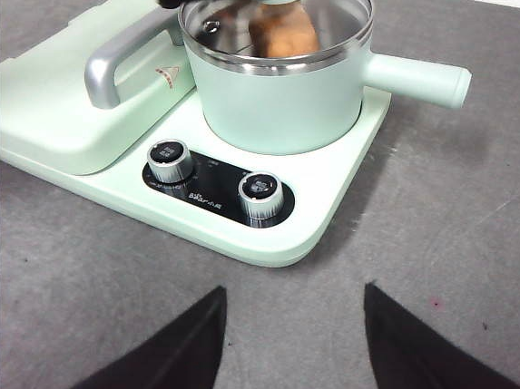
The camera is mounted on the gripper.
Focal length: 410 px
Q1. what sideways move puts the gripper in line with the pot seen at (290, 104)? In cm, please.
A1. left: 0.2 cm

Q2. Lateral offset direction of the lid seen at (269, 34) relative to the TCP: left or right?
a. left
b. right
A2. a. left

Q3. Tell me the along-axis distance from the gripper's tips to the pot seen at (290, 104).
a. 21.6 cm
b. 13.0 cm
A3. a. 21.6 cm

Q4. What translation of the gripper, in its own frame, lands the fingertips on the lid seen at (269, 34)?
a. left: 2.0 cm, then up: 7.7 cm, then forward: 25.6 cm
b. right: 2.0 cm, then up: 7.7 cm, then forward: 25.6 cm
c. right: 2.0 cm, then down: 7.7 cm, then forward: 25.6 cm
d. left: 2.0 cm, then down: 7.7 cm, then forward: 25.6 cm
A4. a. left: 2.0 cm, then up: 7.7 cm, then forward: 25.6 cm

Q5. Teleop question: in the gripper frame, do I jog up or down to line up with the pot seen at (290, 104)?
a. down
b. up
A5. b. up

